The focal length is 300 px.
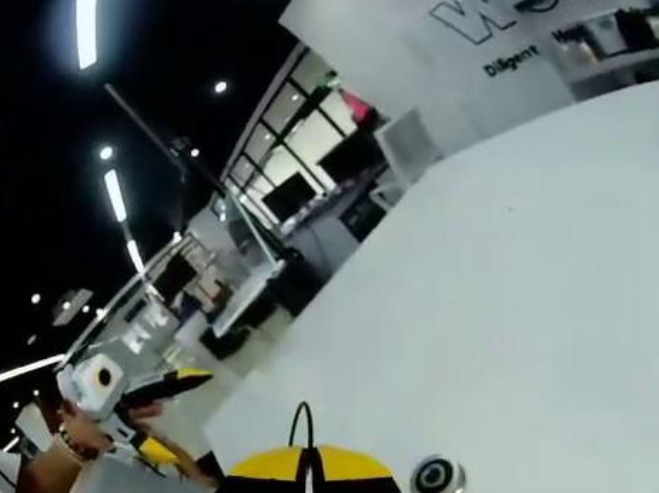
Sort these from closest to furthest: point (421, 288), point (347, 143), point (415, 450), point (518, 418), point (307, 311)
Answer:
point (518, 418)
point (415, 450)
point (421, 288)
point (307, 311)
point (347, 143)

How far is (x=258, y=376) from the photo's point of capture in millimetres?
572

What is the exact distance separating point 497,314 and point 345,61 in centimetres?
262.6

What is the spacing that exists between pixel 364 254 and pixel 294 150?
3876 mm

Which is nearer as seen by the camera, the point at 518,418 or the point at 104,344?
the point at 518,418

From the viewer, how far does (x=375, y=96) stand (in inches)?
93.43

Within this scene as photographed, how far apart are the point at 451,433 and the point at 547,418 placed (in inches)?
3.39

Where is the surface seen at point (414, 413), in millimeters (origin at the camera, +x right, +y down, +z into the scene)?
(86, 160, 253)

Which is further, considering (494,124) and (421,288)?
(494,124)

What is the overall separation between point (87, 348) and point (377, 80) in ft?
21.573

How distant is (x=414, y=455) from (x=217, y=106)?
4340 millimetres

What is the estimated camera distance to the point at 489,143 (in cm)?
87.2

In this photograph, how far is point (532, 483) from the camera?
0.119 m

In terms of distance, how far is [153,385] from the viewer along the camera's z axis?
31.2 centimetres

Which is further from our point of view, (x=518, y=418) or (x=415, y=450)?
(x=415, y=450)

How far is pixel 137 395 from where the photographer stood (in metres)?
0.298

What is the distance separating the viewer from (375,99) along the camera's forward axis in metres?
2.388

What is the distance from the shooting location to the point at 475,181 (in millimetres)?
674

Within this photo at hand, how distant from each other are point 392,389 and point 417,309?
13.6 centimetres

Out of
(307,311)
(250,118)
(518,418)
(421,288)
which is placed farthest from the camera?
(250,118)

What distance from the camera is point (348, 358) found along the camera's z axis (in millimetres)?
420

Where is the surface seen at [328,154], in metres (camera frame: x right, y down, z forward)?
(0.003, -1.195, 3.774)

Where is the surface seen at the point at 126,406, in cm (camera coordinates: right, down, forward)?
(-26.8, 20.0, 28.7)
